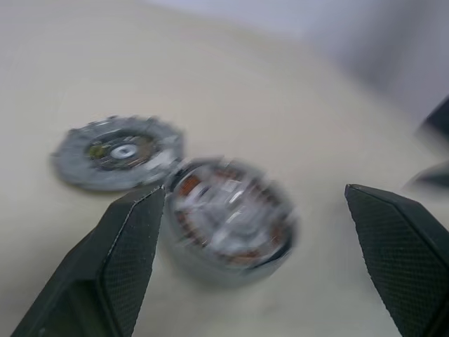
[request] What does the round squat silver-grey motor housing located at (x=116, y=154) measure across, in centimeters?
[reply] 9.2 centimeters
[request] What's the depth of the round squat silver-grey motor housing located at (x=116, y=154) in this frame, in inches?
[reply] 8.1 inches
